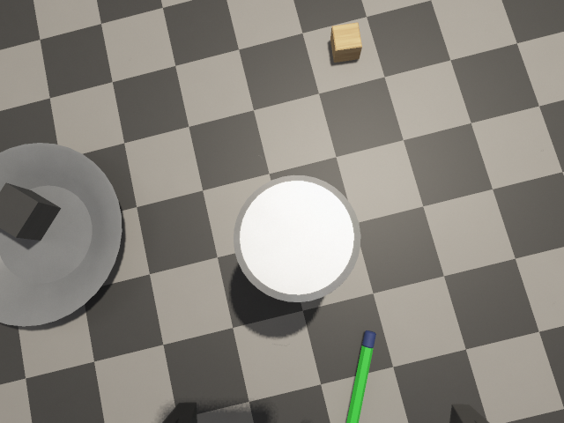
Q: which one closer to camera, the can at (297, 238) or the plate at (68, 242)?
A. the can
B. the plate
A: A. the can
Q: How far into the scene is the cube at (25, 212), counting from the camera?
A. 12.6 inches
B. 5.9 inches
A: A. 12.6 inches
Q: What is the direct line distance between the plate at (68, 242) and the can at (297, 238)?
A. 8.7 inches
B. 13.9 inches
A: A. 8.7 inches
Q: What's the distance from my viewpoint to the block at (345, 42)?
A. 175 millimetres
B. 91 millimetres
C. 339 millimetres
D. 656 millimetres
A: C. 339 millimetres
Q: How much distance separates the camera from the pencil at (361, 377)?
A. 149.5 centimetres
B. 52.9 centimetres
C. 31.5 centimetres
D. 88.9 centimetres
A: C. 31.5 centimetres
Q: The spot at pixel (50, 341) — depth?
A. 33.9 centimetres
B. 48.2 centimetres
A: A. 33.9 centimetres
